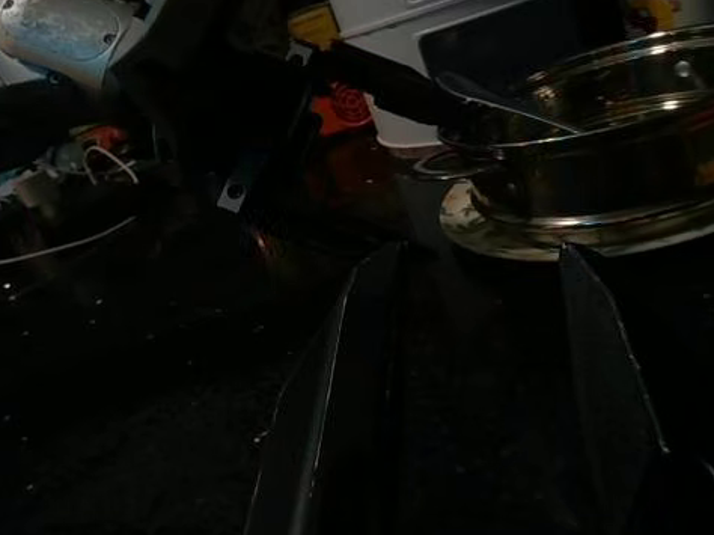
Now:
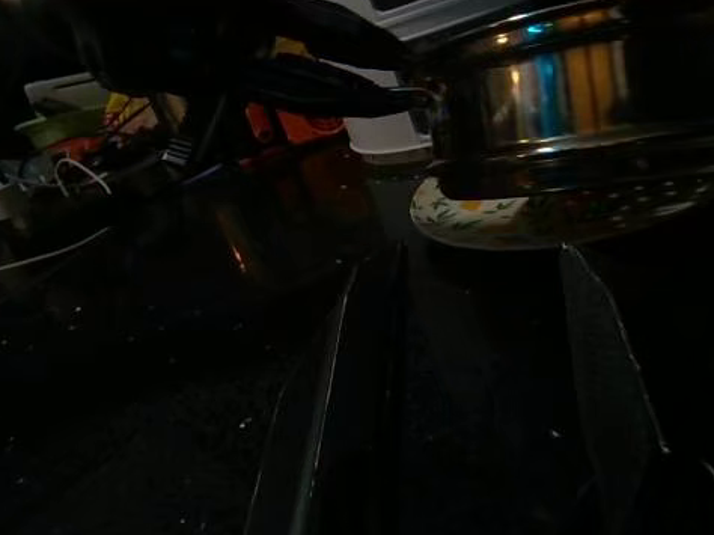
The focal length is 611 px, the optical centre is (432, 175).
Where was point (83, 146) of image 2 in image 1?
[113, 134]
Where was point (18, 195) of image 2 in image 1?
[47, 182]
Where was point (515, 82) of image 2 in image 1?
moved
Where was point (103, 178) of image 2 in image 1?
[130, 166]
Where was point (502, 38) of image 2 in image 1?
moved
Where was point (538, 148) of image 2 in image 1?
moved
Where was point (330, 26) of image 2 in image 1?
moved
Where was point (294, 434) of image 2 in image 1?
on the gripper
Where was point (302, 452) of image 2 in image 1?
on the gripper
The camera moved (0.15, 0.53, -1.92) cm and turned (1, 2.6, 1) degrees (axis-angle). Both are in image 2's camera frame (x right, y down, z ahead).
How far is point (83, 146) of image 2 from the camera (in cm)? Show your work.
In image 1: (113, 134)
Lens distortion: small
Corrected for the turn = (113, 134) rotated by (-1, -2.6, -1) degrees = (77, 150)
Disparity in x = 77 - 83 = -6 px, too small to triangulate
Estimated depth ~ 98.6 cm
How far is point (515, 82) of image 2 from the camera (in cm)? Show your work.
In image 1: it moved, so can't triangulate
Estimated depth ~ 20.7 cm
